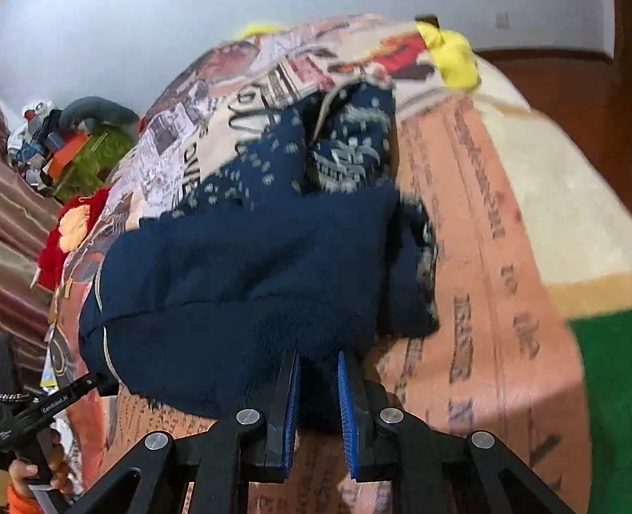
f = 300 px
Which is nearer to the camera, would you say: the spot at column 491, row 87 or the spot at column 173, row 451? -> the spot at column 173, row 451
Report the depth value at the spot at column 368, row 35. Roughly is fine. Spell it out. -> forty-five centimetres
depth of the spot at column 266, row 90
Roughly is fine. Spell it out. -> thirty-eight centimetres
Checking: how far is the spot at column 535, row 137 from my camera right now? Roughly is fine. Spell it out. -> twenty centimetres
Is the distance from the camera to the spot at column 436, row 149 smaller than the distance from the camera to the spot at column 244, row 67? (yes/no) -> yes
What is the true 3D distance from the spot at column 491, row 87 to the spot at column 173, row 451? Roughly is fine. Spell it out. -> fifty-four centimetres
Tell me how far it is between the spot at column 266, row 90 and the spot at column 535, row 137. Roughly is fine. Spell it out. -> thirty-five centimetres
